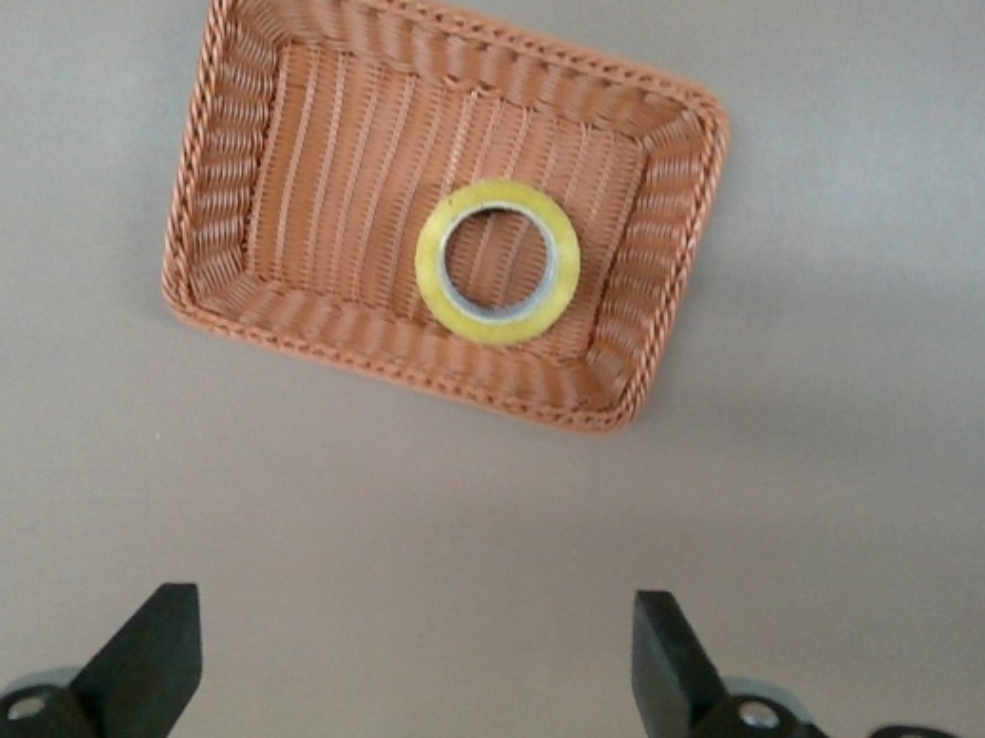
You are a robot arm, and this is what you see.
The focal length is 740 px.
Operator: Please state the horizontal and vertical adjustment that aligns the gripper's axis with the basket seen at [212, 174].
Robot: 0.162 meters to the left, then 0.153 meters up
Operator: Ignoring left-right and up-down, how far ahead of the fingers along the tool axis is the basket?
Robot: 0.350 meters
